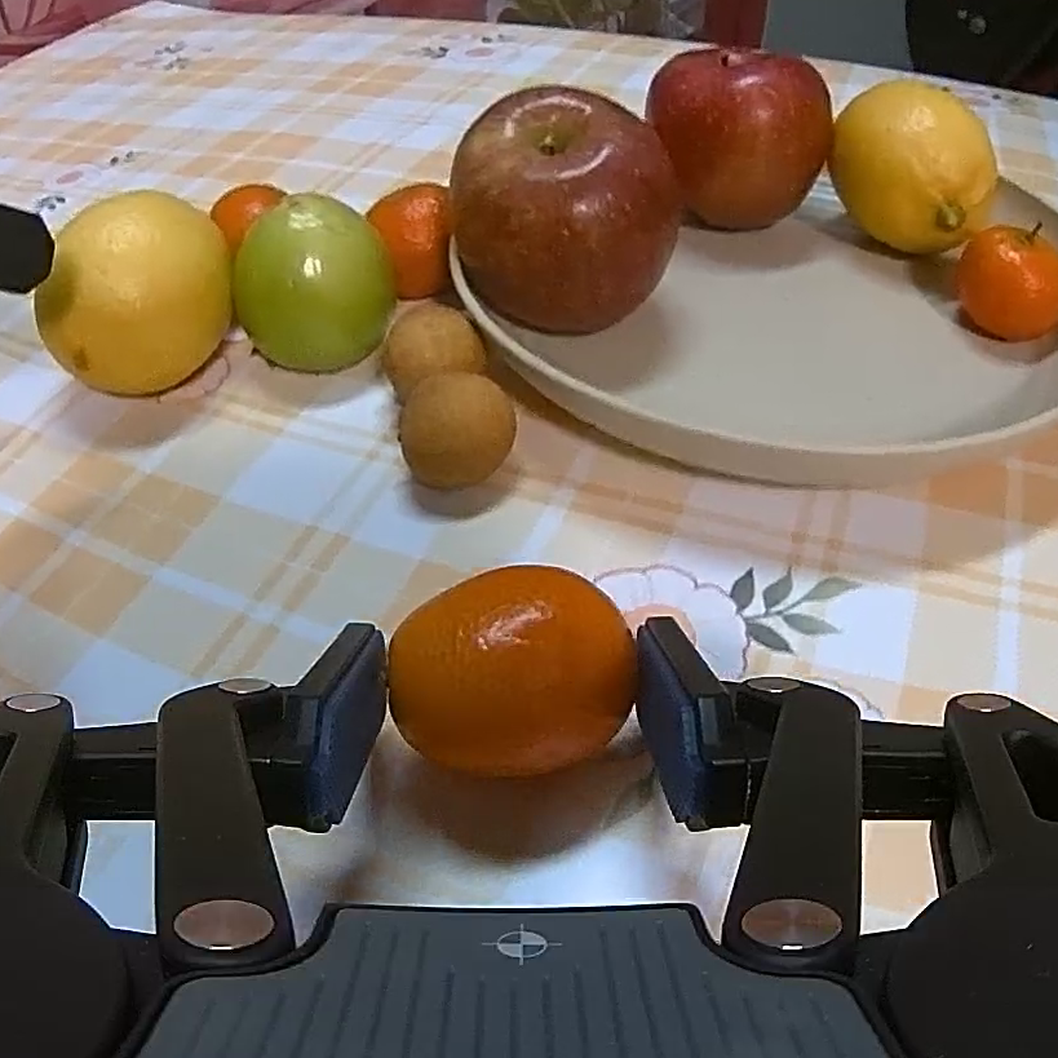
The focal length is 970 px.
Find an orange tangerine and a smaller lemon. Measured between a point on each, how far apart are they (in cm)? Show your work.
Orange tangerine: at (510, 663), depth: about 12.5 cm
Smaller lemon: at (913, 167), depth: about 26.6 cm
Gap in the image plane: about 16.2 cm
Depth gap = 26.6 - 12.5 = 14.1 cm
Total distance = sqrt(gap in the image plane^2 + depth gap^2) = sqrt(16.2^2 + 14.1^2) = 21.5 cm
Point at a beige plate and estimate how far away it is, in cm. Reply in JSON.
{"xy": [814, 450], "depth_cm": 19.0}
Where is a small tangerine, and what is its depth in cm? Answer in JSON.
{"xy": [1014, 280], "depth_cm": 24.2}
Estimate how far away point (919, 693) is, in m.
0.172
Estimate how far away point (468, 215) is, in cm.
24.3
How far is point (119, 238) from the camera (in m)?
0.239
